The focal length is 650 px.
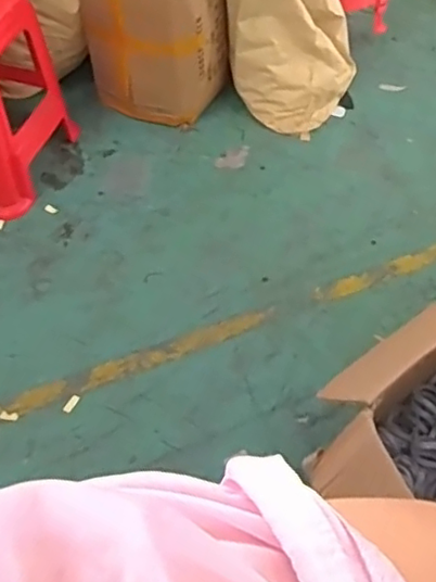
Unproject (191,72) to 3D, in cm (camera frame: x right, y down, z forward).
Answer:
(-7.5, -60.2, 171.4)

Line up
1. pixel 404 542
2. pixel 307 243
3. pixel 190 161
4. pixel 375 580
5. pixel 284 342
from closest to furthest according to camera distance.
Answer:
pixel 375 580 → pixel 404 542 → pixel 284 342 → pixel 307 243 → pixel 190 161

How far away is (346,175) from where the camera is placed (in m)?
1.75

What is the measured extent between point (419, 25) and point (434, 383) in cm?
153.1

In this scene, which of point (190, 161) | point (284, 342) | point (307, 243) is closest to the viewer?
point (284, 342)

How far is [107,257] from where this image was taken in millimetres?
1578

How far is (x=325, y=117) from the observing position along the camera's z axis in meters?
1.85

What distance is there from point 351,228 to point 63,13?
3.166ft

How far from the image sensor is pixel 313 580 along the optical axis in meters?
0.20

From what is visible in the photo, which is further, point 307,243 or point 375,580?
point 307,243

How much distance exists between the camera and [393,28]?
2184 mm

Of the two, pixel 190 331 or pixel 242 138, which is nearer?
pixel 190 331

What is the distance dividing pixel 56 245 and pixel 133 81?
48.7 cm

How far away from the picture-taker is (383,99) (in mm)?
1910

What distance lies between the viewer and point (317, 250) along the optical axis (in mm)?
1590

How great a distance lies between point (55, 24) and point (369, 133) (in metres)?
0.94

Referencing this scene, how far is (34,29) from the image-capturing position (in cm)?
150.6

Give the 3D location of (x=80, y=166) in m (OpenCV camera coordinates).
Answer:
(-0.381, -0.349, 1.787)

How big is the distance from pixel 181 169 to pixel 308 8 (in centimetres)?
58.0

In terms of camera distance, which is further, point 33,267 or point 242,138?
point 242,138

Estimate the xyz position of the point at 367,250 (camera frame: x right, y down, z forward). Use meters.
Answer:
(0.371, -0.105, 1.600)

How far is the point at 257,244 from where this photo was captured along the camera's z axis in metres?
1.59

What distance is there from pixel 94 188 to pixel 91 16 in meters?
0.46
